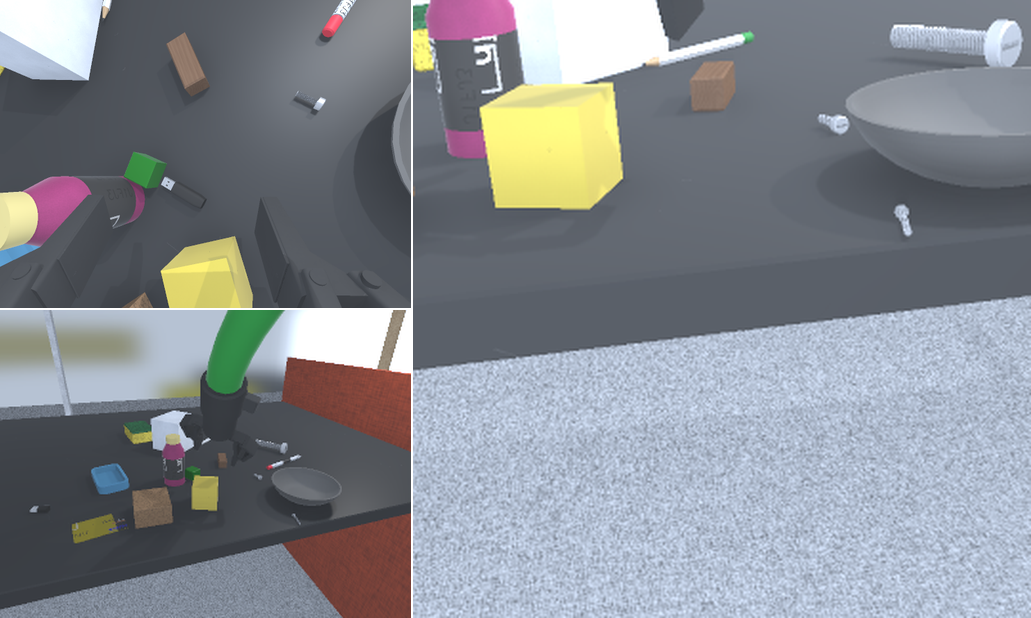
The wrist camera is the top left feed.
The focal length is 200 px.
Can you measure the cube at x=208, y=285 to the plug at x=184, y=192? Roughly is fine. ~7 cm.
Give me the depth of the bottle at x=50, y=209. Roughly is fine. ~11 cm.
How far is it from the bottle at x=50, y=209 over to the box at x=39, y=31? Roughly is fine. ~16 cm.
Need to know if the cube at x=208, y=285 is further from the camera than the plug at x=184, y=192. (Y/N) N.
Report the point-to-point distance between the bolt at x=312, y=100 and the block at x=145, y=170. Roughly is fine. ~15 cm.
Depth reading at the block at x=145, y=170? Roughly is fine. ~17 cm.
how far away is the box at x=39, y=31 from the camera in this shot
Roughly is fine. ~18 cm.
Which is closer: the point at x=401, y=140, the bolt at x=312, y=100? The point at x=401, y=140.
